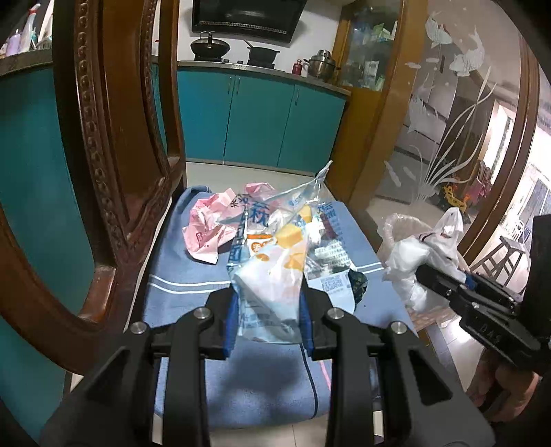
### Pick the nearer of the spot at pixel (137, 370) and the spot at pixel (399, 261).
The spot at pixel (137, 370)

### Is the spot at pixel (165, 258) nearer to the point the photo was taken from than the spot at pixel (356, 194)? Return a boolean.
True

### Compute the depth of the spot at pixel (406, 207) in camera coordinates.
Approximately 84.6 centimetres

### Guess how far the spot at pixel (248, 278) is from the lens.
Approximately 9.5 centimetres

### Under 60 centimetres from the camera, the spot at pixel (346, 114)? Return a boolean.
False

